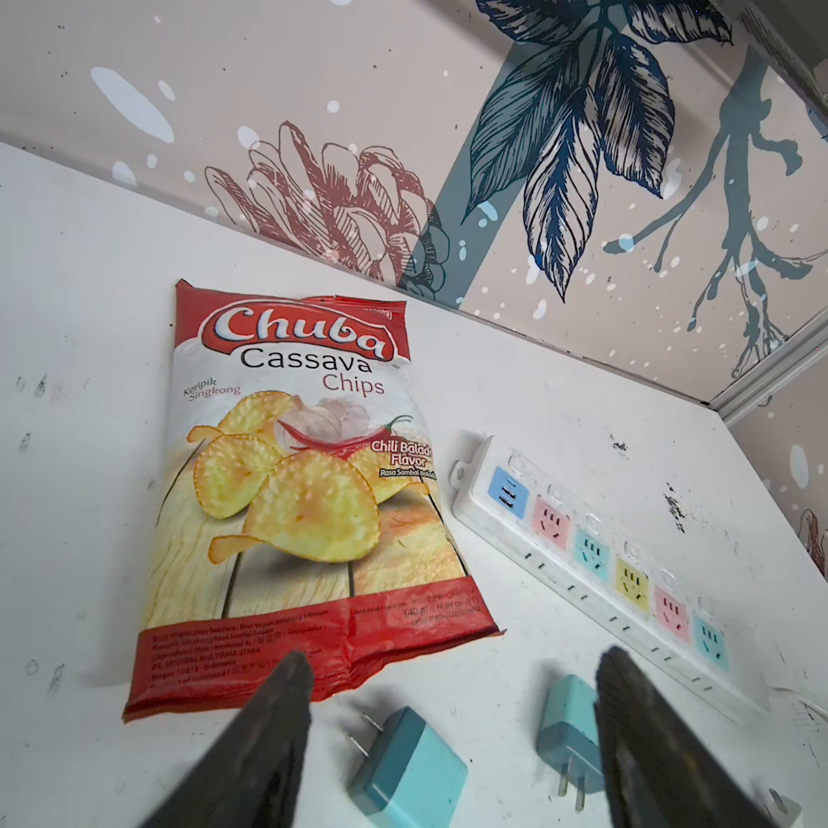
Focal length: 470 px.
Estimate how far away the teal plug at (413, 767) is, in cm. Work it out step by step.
True size ≈ 5.3 cm
Edges: (360, 767), (466, 767)
Size in pixels = 466 − 360 = 106 px
Depth = focal length × true size ÷ size in pixels = 470 × 5.3 ÷ 106 = 23.5 cm
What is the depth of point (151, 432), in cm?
28.5
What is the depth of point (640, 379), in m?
0.792
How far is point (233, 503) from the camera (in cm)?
25.1
